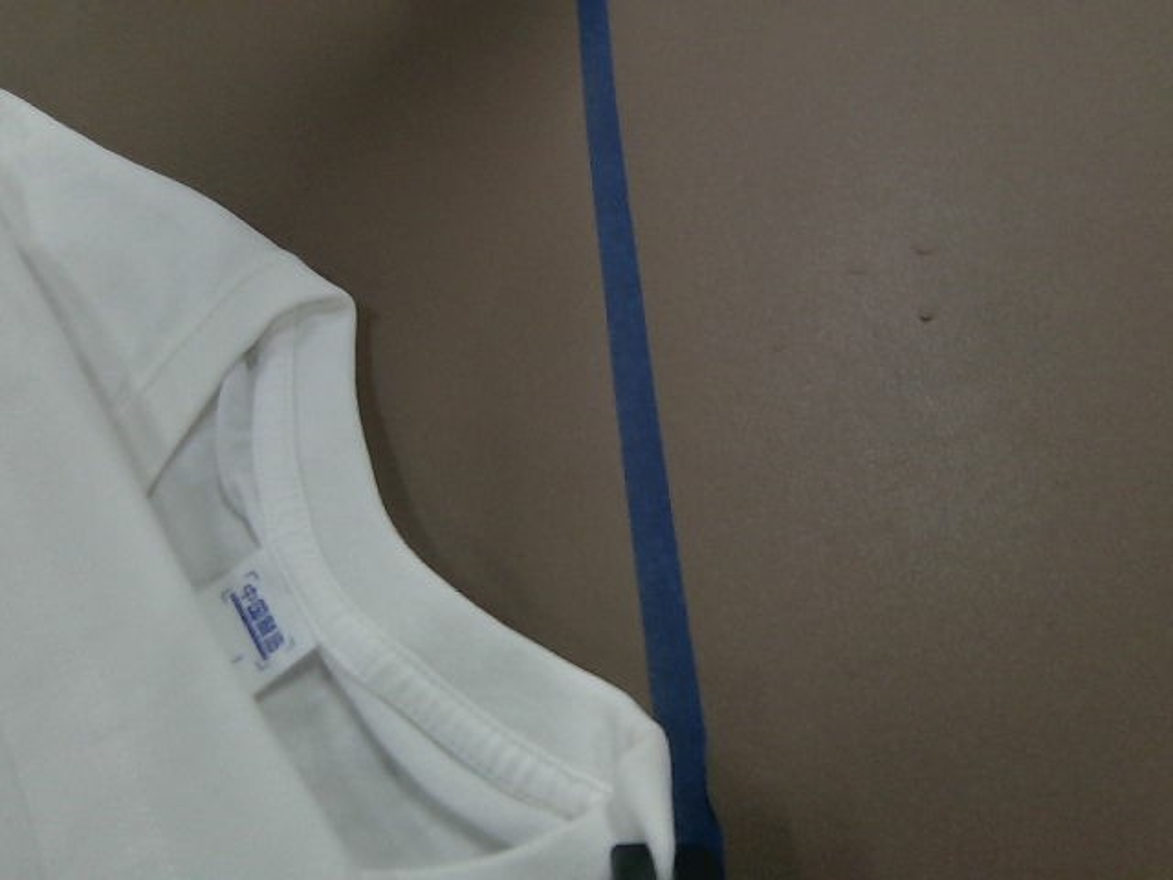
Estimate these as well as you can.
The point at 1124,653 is 0.0 cm above the table.
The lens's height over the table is 18.3 cm.
